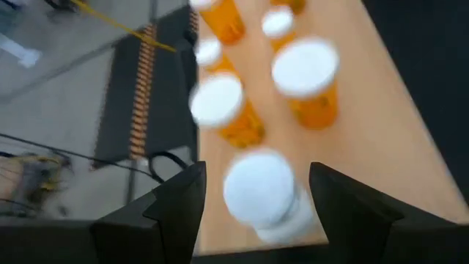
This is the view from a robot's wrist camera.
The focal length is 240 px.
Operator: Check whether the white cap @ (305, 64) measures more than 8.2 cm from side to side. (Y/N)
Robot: N
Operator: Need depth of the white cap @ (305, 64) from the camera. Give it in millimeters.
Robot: Roughly 165 mm.
